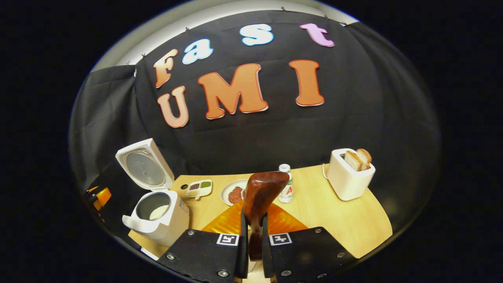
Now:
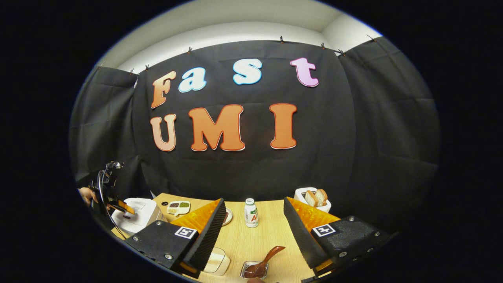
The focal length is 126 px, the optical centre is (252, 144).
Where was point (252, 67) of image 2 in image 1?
[261, 30]
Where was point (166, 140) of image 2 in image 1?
[177, 115]
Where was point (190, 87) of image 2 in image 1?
[195, 57]
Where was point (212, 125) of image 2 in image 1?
[227, 88]
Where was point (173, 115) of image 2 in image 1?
[182, 87]
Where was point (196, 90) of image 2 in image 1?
[202, 58]
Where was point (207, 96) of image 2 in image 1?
[216, 61]
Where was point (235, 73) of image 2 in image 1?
[243, 36]
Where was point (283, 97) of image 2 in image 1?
[302, 54]
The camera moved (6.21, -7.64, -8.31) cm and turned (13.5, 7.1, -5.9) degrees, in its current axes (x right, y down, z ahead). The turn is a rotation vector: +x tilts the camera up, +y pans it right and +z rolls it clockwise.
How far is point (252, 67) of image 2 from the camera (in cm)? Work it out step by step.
Match in image 1: (261, 30)
Lens distortion: too large to triangulate
Estimated depth ≈ 70.4 cm
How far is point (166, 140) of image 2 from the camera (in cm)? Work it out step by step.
Match in image 1: (177, 115)
Lens distortion: too large to triangulate
Estimated depth ≈ 79.0 cm
